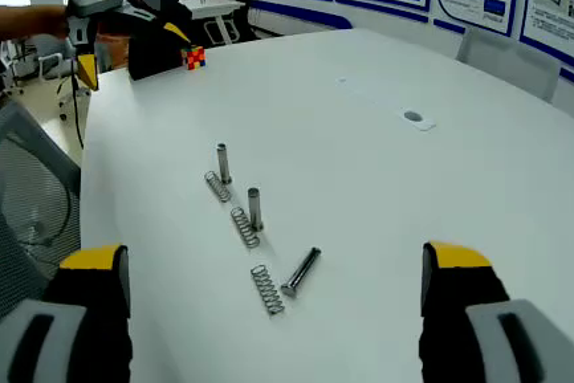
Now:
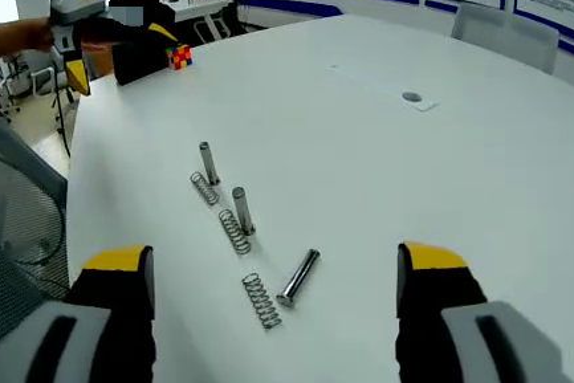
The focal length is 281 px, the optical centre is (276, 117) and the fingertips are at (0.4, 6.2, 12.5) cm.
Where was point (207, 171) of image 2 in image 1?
[221, 171]
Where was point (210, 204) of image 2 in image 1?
[222, 201]
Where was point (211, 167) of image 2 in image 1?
[225, 167]
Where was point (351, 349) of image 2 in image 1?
[347, 337]
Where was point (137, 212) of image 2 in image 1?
[148, 205]
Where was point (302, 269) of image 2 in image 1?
[305, 264]
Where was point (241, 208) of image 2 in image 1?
[254, 206]
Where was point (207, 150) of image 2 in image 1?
[223, 151]
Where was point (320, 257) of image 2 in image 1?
[321, 254]
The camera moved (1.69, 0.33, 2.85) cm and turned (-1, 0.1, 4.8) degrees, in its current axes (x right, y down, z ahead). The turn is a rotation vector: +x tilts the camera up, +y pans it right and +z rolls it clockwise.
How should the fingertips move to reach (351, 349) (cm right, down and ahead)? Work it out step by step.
In image 1: (347, 337)
Lens distortion: too large to triangulate
Estimated depth ≈ 15.2 cm
Right of the camera ≈ 5.7 cm
Down from the camera ≈ 17.5 cm
Offset = (right, down, depth) - fingertips = (5.7, 17.5, 15.2) - (0.4, 6.2, 12.5) = (5.3, 11.3, 2.7) cm
Would the fingertips close on that exact spot? no
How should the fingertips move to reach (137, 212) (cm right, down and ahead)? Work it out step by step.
In image 1: (148, 205)
Lens distortion: too large to triangulate
Estimated depth ≈ 29.2 cm
Right of the camera ≈ -16.7 cm
Down from the camera ≈ 11.4 cm
Offset = (right, down, depth) - fingertips = (-16.7, 11.4, 29.2) - (0.4, 6.2, 12.5) = (-17.1, 5.2, 16.7) cm
Would the fingertips close on that exact spot? no
